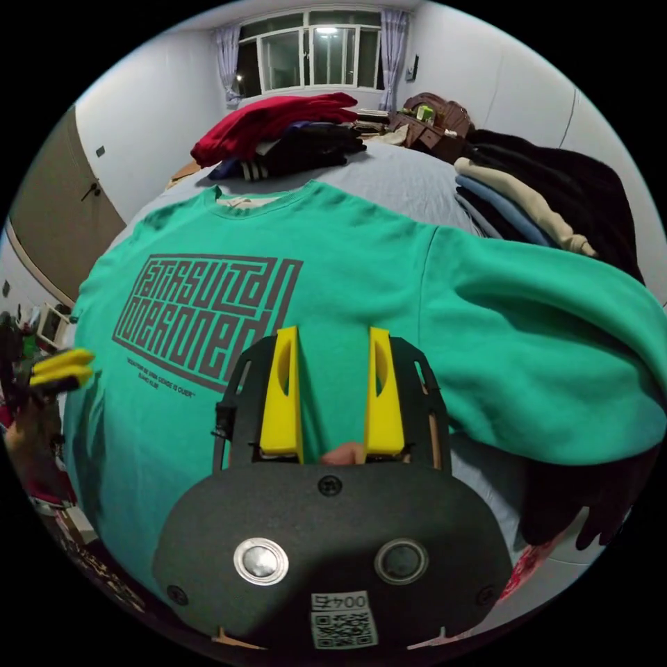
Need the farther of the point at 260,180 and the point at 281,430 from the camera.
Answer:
the point at 260,180
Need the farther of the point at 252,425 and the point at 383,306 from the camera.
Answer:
the point at 383,306
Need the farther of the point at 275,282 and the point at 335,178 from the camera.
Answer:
the point at 335,178
